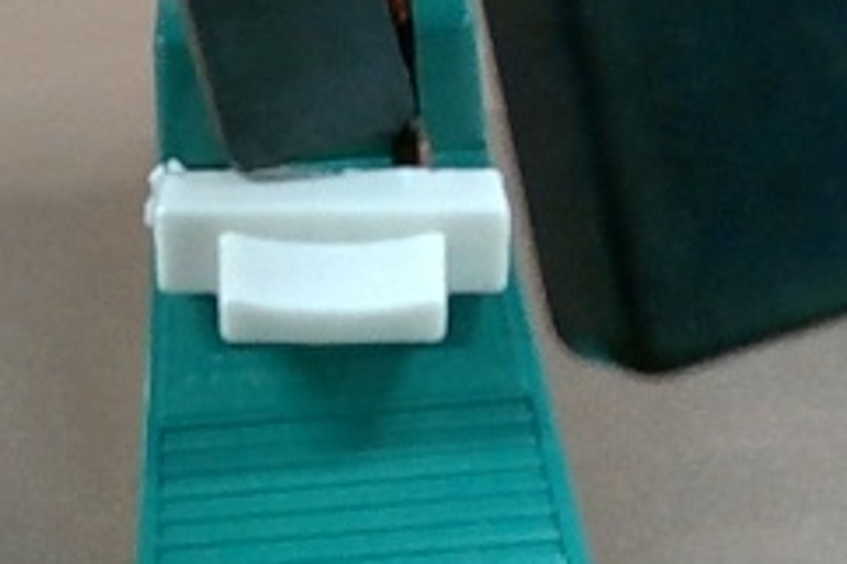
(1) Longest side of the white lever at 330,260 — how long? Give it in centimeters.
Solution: 3.8
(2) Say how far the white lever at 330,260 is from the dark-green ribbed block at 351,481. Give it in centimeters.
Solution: 2.3
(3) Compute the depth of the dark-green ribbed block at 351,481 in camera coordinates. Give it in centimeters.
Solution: 13.4
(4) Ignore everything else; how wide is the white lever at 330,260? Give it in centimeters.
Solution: 1.8
